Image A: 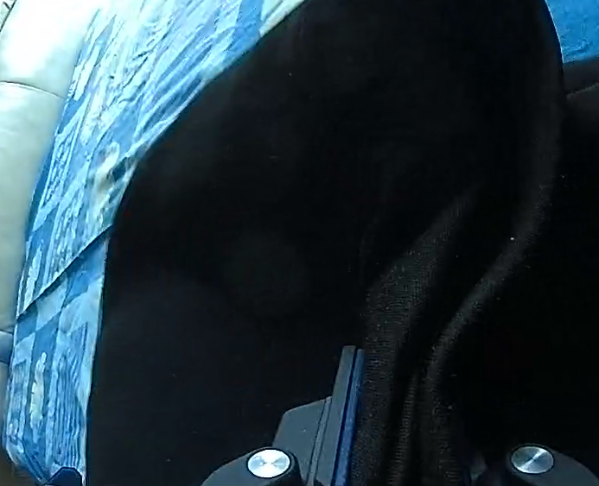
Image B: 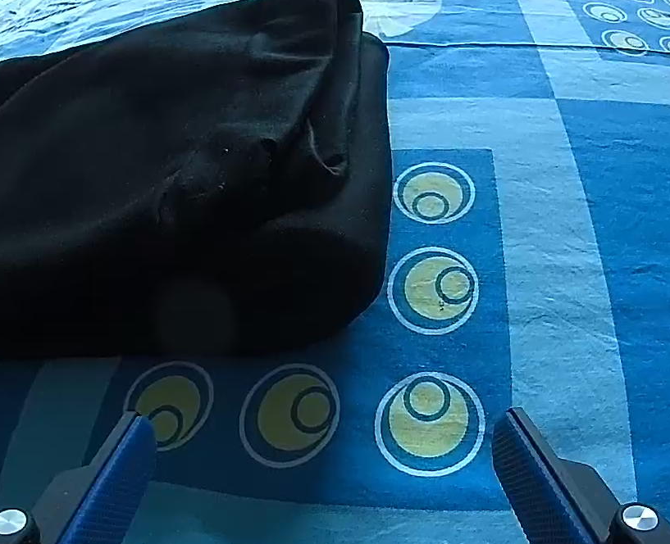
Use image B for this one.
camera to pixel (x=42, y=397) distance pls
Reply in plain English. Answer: It's 17.3 centimeters away.
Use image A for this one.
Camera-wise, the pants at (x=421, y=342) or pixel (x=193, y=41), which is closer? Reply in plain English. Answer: The pants at (x=421, y=342) sits closer.
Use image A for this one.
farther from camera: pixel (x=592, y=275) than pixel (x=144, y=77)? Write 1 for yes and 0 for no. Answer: 0
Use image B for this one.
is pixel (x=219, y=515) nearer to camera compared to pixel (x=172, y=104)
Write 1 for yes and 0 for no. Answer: 1
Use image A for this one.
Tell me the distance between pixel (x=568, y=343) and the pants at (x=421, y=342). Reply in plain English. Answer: Best guess: 3.6 centimeters.
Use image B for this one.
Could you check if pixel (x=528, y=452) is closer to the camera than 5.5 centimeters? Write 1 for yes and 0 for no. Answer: 0
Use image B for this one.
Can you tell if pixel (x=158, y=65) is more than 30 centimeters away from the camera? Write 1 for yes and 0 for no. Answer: 0
